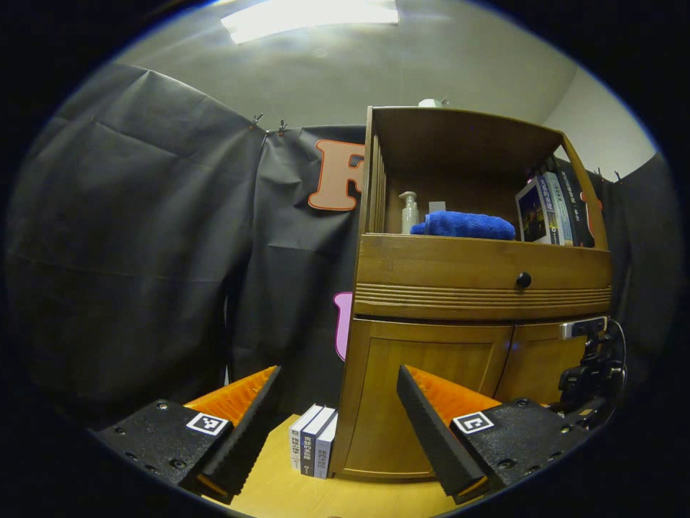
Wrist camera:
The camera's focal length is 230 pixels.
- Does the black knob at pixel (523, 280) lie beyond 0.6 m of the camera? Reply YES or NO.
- NO
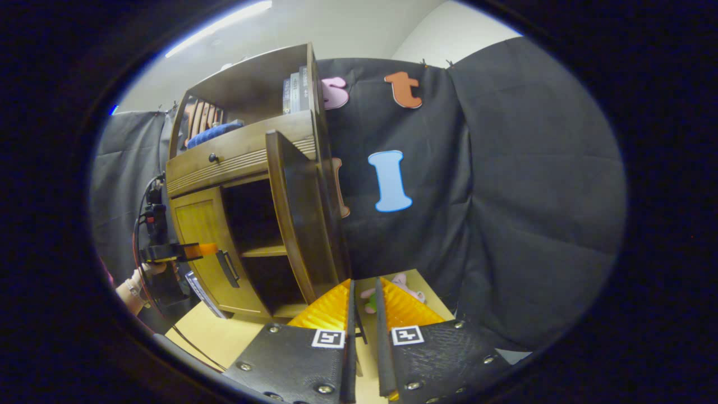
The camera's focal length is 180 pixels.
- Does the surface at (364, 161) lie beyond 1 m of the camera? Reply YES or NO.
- NO
